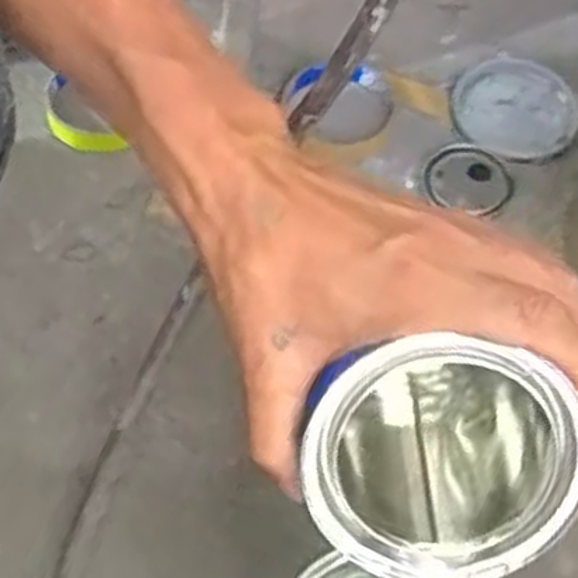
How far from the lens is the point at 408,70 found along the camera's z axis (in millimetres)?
776

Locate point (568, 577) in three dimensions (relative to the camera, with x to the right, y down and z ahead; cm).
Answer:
(15.8, 16.2, 57.7)

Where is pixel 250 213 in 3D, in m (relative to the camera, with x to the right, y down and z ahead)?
(-0.014, -0.026, 0.351)

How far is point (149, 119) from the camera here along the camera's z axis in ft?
1.15

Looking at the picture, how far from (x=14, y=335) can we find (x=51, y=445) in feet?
0.26

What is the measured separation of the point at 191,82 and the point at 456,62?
473 millimetres

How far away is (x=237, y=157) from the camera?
13.86 inches

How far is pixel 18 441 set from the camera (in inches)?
23.93

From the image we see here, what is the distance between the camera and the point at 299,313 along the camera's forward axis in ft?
1.16

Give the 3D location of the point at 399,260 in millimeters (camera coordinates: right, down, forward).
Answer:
(38, -10, 345)

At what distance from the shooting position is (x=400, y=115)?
0.77m

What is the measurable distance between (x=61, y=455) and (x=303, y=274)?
31.0cm

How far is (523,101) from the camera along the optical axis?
0.76 metres

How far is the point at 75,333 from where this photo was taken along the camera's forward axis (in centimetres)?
64.0

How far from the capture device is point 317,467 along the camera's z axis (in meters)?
0.38

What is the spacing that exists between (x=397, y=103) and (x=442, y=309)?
1.476 ft
